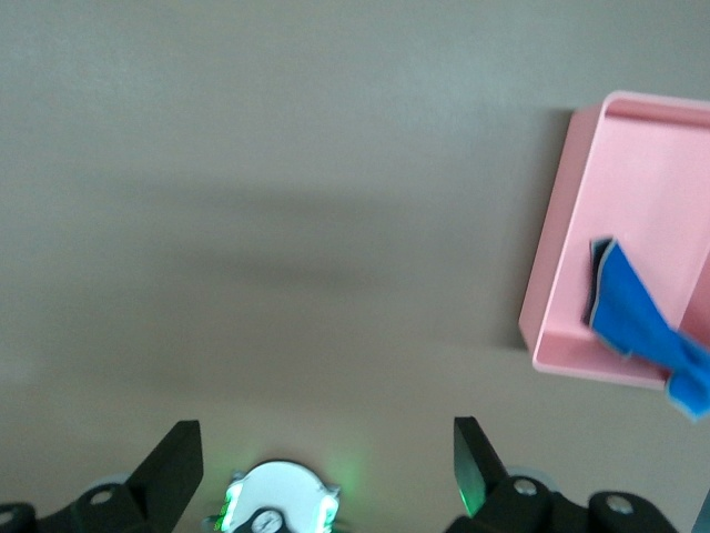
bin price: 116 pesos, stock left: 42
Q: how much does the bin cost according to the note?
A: 116 pesos
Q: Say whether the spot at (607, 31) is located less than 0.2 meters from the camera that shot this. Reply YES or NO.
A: NO
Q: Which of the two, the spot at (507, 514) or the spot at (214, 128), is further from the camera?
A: the spot at (214, 128)
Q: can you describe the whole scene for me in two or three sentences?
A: a pink rectangular bin sits at the right on a plain greyish surface, with a crumpled blue cloth hanging over its edge. along the bottom are two black gripper fingers, with a rounded white part glowing green between them. the rest of the surface is empty apart from some soft shadows.
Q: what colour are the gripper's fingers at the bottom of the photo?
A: black
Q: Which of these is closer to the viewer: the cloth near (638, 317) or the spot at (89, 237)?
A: the cloth near (638, 317)
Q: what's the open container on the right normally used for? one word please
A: storage
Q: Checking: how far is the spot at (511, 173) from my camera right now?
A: approximately 0.562 meters
